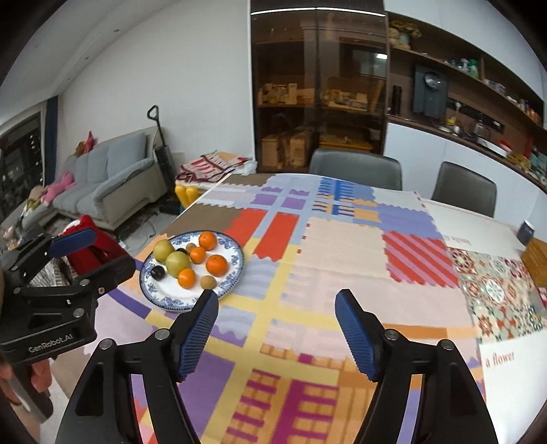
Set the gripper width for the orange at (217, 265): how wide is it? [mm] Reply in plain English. The estimated width of the orange at (217, 265) is 41 millimetres.
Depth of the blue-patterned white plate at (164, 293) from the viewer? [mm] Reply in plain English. In this image, the depth of the blue-patterned white plate at (164, 293) is roughly 330 millimetres.
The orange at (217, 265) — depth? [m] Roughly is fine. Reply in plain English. The orange at (217, 265) is at a depth of 0.36 metres.
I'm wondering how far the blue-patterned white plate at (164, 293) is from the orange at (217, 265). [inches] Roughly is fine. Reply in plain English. The real-world distance between the orange at (217, 265) and the blue-patterned white plate at (164, 293) is approximately 4 inches.
